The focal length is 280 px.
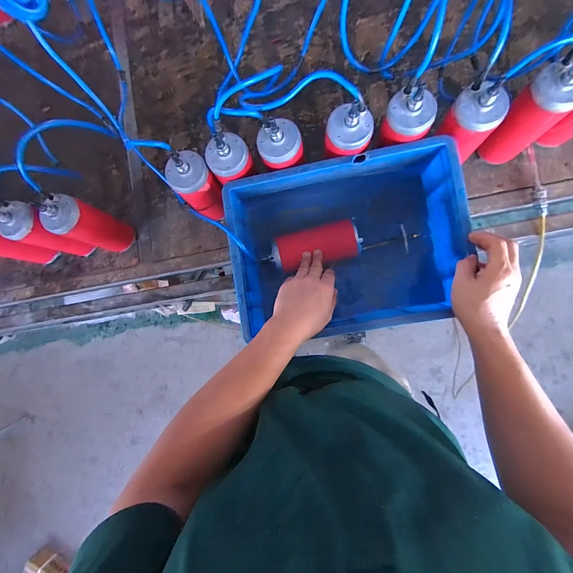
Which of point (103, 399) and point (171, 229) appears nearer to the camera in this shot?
point (171, 229)

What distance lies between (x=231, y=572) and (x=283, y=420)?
5.25 inches

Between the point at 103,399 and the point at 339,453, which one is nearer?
the point at 339,453

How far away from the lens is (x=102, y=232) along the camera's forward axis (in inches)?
22.14

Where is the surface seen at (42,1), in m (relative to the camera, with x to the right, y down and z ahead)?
(-0.311, -0.364, 0.351)

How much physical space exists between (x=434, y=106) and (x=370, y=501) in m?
0.518

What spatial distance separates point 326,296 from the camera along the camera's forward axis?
43.6 cm

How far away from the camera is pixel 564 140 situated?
539 mm

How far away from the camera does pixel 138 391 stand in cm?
146.9

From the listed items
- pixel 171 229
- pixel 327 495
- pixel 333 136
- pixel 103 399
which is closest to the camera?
pixel 327 495

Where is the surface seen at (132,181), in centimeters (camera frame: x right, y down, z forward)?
(-38.2, -26.0, 68.0)

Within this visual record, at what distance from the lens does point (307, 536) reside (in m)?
0.182

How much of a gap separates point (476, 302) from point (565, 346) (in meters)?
1.274

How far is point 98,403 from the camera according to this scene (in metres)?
1.462

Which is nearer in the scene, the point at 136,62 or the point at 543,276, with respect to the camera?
the point at 136,62

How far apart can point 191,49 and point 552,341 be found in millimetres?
1682

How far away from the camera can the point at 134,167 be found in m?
0.681

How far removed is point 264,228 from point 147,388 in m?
1.319

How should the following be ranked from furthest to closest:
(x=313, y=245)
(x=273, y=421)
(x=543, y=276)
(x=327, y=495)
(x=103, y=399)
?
(x=103, y=399) → (x=543, y=276) → (x=313, y=245) → (x=273, y=421) → (x=327, y=495)

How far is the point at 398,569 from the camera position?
0.154 metres

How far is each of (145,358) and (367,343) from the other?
114.0 cm

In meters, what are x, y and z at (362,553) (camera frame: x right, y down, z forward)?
(0.046, 0.162, 0.167)

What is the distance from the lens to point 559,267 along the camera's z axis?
1205 mm
